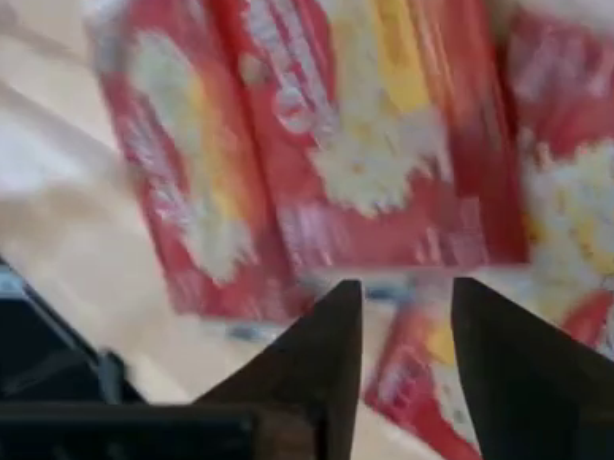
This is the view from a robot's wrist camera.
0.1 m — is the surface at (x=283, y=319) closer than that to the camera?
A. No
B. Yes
A
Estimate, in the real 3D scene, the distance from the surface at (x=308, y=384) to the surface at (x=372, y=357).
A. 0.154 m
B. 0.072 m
A
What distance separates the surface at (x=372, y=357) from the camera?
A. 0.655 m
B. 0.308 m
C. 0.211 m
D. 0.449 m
C
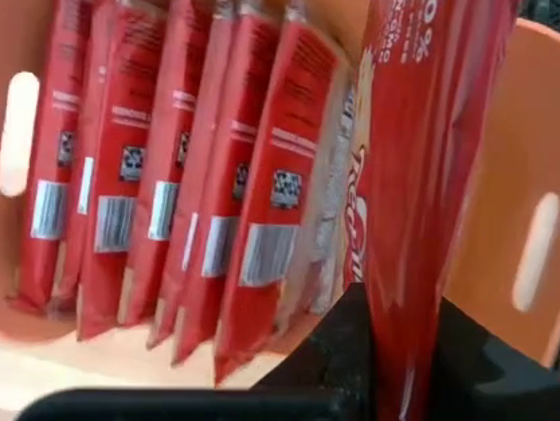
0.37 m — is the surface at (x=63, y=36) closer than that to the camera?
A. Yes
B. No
A
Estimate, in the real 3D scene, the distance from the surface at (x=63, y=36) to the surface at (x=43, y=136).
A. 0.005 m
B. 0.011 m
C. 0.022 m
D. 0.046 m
D
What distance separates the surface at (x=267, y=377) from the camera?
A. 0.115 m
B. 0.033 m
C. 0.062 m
C
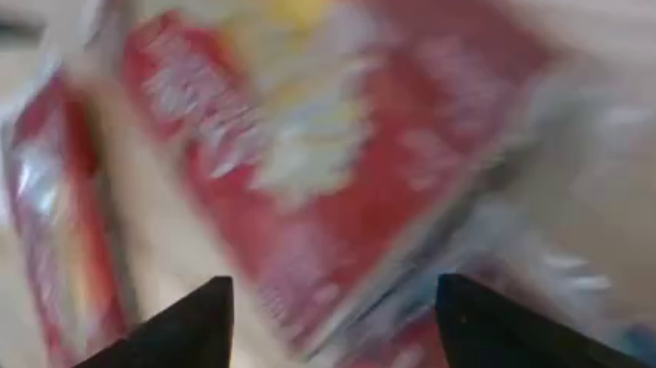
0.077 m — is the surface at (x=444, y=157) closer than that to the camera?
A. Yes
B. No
B
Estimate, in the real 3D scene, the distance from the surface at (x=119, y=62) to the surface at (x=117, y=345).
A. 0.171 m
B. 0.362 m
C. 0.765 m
A
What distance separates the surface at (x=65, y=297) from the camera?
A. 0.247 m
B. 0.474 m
A
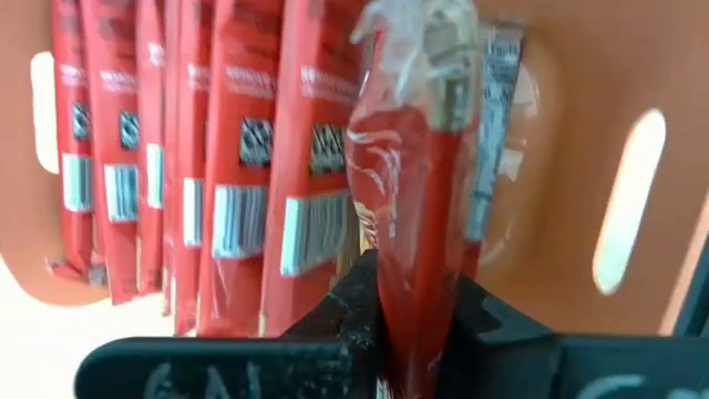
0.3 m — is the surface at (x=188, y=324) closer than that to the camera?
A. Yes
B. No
A
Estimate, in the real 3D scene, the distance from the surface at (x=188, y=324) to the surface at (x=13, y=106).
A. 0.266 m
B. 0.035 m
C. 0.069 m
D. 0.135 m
D
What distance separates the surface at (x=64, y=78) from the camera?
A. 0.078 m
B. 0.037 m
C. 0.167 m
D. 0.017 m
C
